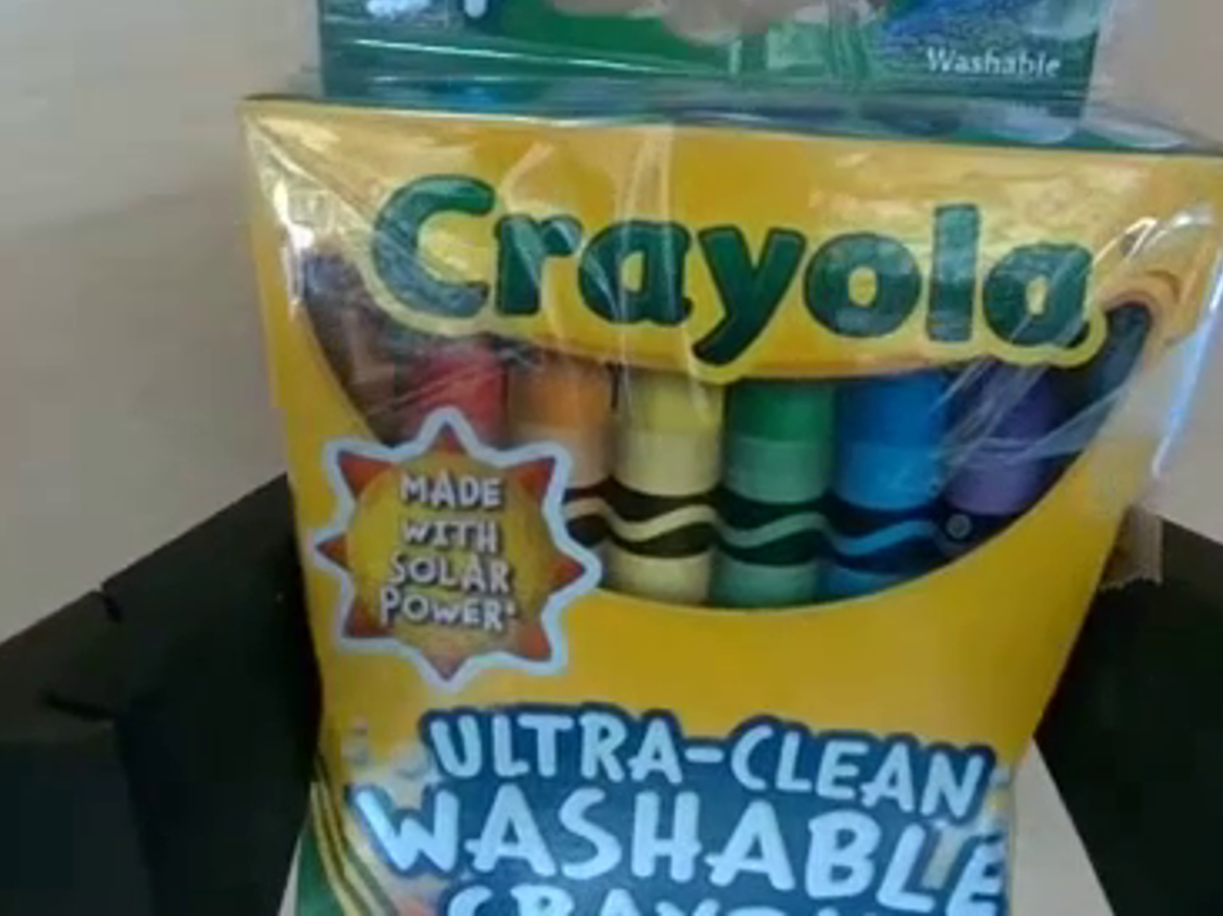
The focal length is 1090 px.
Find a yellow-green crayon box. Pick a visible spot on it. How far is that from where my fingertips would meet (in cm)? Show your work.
Where the fingertips would meet: pixel (665, 515), depth ≈ 11.0 cm
Yellow-green crayon box: pixel (736, 346), depth ≈ 7.1 cm
Forward = object depth − fingertip depth = 7.1 − 11.0 = -3.9 cm
Right of the fingertips ≈ 0.1 cm
Down from the fingertips ≈ -1.8 cm
Total distance = √(forward² + right² + down²) = √((-3.9)² + 0.1² + (-1.8)²) = 4.3 cm
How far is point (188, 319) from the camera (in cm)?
10.7
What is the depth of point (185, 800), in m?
0.07
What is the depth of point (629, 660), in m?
0.08
